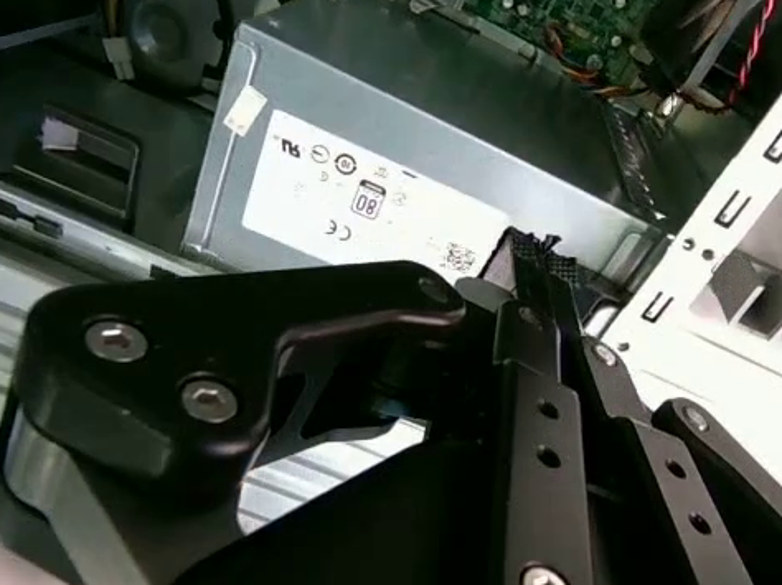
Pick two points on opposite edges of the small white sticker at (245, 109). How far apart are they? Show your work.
Real span ≈ 1.4 cm
Edges: (232, 130), (257, 91)
Span in the image = sqrt((257 - 232)^2 + (130 - 91)^2) = 46 px
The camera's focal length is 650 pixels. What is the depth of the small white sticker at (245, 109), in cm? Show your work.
Distance = focal length * real span / span in the image = 650 * 1.4 / 46 = 19.8 cm
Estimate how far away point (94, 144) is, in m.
0.206
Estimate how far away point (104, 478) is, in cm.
6.9
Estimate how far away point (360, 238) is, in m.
0.214
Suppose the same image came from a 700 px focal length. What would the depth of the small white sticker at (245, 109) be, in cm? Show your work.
Distance = focal length * real span / span in the image = 700 * 1.4 / 46 = 21.3 cm
